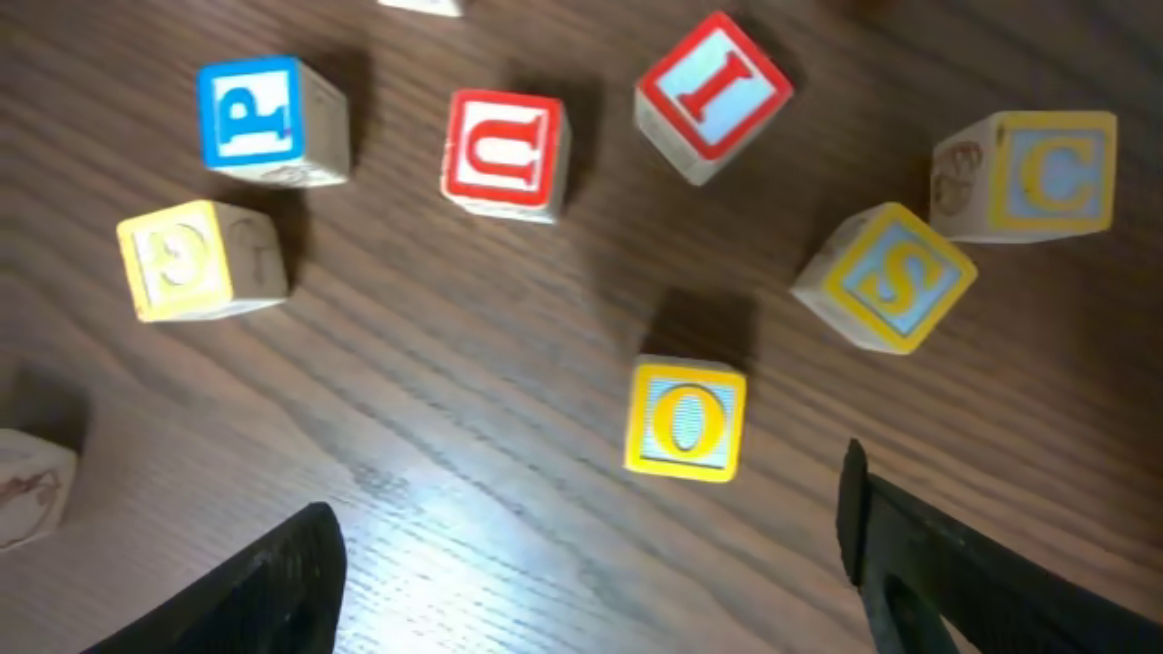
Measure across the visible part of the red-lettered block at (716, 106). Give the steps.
Actual size ≈ 3.1 cm
Edge pixels: (667, 54), (748, 140)
Size in the image = √((748 - 667)² + (140 - 54)²) = 118 px
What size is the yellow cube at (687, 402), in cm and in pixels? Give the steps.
Actual size ≈ 3.1 cm
Edge pixels: (678, 476), (693, 360)
Size in the image = √((693 - 678)² + (476 - 360)²) = 117 px
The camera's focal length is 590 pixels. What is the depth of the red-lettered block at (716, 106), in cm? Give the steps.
Depth = focal length × actual size / size in the image = 590 × 3.1 / 118 = 15.5 cm
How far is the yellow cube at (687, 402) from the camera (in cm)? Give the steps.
Depth = focal length × actual size / size in the image = 590 × 3.1 / 117 = 15.6 cm
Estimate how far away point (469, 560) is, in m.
0.195
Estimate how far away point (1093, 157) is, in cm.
14.8
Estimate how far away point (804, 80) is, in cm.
18.2
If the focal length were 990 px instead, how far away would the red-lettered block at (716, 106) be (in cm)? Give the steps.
Depth = focal length × actual size / size in the image = 990 × 3.1 / 118 = 26.0 cm
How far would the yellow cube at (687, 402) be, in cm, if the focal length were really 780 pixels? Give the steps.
Depth = focal length × actual size / size in the image = 780 × 3.1 / 117 = 20.7 cm
